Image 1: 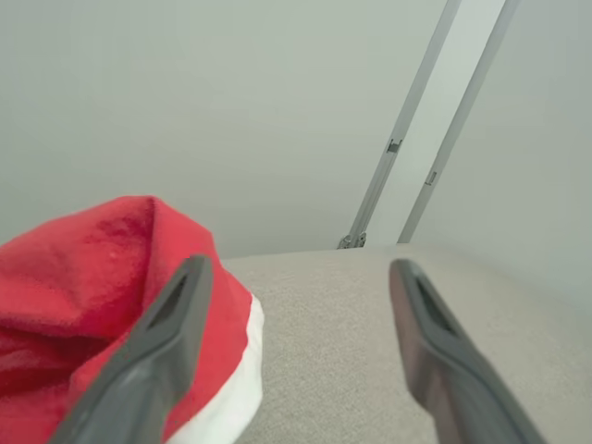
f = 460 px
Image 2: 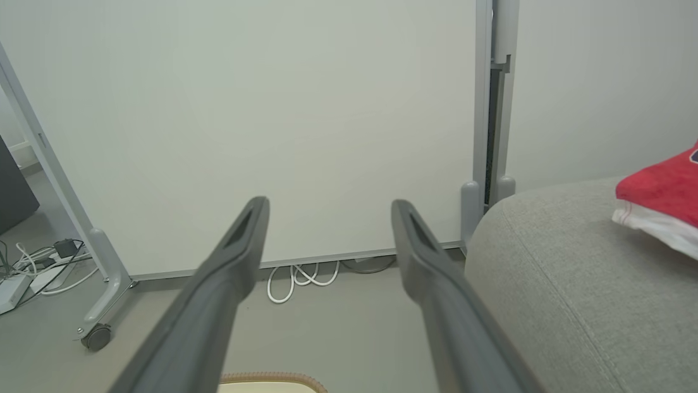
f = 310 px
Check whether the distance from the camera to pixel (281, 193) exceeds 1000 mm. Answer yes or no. no
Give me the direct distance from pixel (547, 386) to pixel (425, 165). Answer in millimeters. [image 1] 692
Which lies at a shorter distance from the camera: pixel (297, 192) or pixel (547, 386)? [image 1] pixel (547, 386)
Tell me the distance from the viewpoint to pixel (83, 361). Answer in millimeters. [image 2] 692
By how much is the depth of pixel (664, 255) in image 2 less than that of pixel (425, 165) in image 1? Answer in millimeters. 805
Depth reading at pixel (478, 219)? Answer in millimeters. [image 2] 755
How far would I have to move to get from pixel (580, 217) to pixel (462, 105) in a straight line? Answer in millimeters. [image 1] 345
